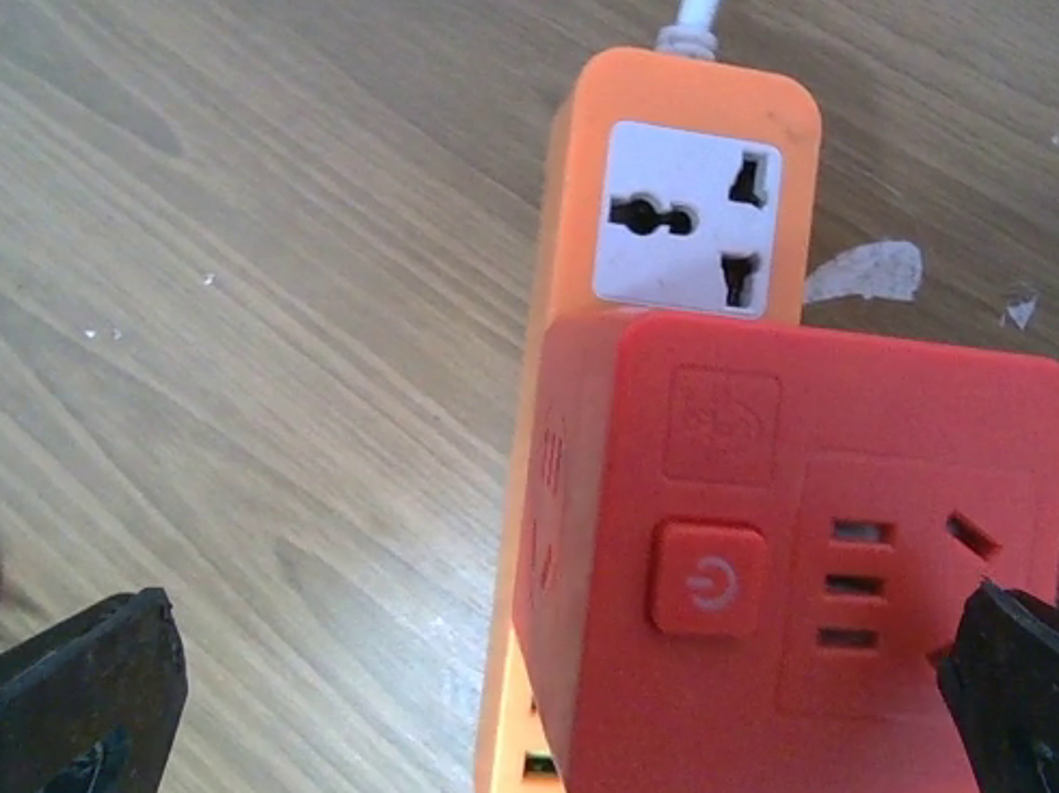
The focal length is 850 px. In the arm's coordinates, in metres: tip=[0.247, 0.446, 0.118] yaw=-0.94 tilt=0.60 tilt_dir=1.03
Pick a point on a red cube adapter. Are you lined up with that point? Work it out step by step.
Red cube adapter: pixel (770, 508)
Going straight down, the gripper lands at: (574, 635)
Gap right in the picture ~ 0.023 m
Gap up in the picture ~ 0.014 m
Picture right, in the arm's axes = (cos(yaw), sin(yaw)) = (cos(-0.94), sin(-0.94)) = (0.590, -0.808)
Picture up, in the arm's axes = (-sin(yaw), cos(yaw)) = (0.808, 0.590)
Move = gap right * picture right + gap up * picture up = 0.023 * (0.590, -0.808) + 0.014 * (0.808, 0.590) = (0.025, -0.010) m
New position = tip + move = (0.247, 0.446) + (0.025, -0.010) = (0.272, 0.436) m
Length of the move = sqrt(0.025**2 + (-0.010)**2) = 0.027 m
Lined up (within 0.02 m)? 0.027 >= 0.02, so no
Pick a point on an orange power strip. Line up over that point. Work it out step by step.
Orange power strip: pixel (645, 87)
Going straight down, the gripper lands at: (574, 635)
Gap right in the picture ~ 0.001 m
Gap up in the picture ~ 0.087 m
Picture right, in the arm's axes = (cos(yaw), sin(yaw)) = (cos(-0.94), sin(-0.94)) = (0.590, -0.808)
Picture up, in the arm's axes = (-sin(yaw), cos(yaw)) = (0.808, 0.590)
Move = gap right * picture right + gap up * picture up = 0.001 * (0.590, -0.808) + 0.087 * (0.808, 0.590) = (0.071, 0.051) m
New position = tip + move = (0.247, 0.446) + (0.071, 0.051) = (0.318, 0.497) m
Length of the move = sqrt(0.071**2 + 0.051**2) = 0.087 m
Lined up to begin with (within 0.02 m)? 0.087 >= 0.02, so no
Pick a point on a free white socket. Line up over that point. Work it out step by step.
Free white socket: pixel (688, 206)
Going straight down, the gripper lands at: (574, 635)
Gap right in the picture ~ 0.008 m
Gap up in the picture ~ 0.065 m
Picture right, in the arm's axes = (cos(yaw), sin(yaw)) = (cos(-0.94), sin(-0.94)) = (0.590, -0.808)
Picture up, in the arm's axes = (-sin(yaw), cos(yaw)) = (0.808, 0.590)
Move = gap right * picture right + gap up * picture up = 0.008 * (0.590, -0.808) + 0.065 * (0.808, 0.590) = (0.057, 0.032) m
New position = tip + move = (0.247, 0.446) + (0.057, 0.032) = (0.304, 0.478) m
Length of the move = sqrt(0.057**2 + 0.032**2) = 0.065 m
Lined up to begin with (within 0.02 m)? 0.065 >= 0.02, so no
